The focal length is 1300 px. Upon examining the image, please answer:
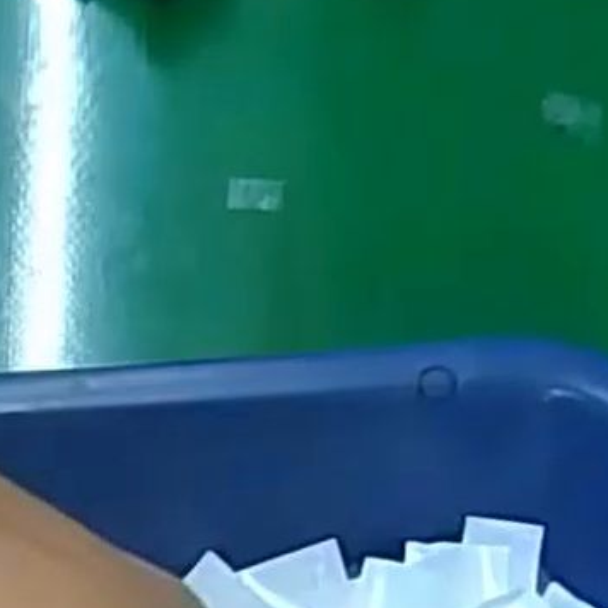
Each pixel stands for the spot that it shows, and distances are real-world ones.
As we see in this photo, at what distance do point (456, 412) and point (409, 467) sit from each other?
1.4cm

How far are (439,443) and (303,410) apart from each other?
2.6 cm

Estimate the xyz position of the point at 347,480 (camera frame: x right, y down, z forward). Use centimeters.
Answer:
(0.8, 3.3, 24.5)

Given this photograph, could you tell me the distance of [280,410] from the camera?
239 millimetres

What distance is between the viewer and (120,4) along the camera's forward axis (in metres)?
0.35

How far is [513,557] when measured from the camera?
0.25 meters

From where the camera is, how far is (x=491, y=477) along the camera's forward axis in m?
0.24

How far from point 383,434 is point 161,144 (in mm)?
390

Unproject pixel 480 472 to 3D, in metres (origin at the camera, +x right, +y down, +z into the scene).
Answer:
(0.033, 0.032, 0.243)

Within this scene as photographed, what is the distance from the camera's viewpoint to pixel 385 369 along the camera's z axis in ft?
0.78

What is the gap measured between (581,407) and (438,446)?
2.8 centimetres

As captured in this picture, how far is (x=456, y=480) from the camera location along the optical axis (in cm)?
24.4

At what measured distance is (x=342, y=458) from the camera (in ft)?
0.80

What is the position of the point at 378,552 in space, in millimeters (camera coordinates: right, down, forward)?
(14, 48, 249)

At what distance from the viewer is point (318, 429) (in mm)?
241

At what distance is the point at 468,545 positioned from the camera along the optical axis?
249 millimetres

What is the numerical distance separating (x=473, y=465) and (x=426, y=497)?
0.037 ft

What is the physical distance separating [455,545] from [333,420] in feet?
0.12
